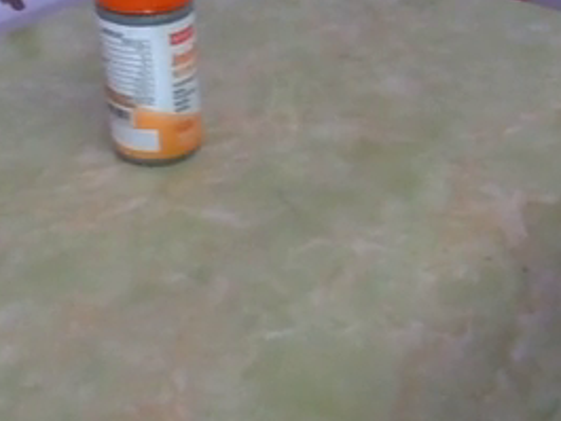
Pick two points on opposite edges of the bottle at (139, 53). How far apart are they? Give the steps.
Real size: about 5.1 cm
Endpoints: (101, 56), (196, 50)
Size in the image = sqrt((196 - 101)^2 + (56 - 50)^2) = 95 px
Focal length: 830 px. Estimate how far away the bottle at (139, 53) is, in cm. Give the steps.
Distance = focal length * real size / size in the image = 830 * 5.1 / 95 = 44.6 cm
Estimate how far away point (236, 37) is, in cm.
61.9
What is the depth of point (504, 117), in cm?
53.6
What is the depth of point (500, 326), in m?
0.385
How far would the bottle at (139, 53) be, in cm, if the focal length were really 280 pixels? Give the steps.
Distance = focal length * real size / size in the image = 280 * 5.1 / 95 = 15.0 cm
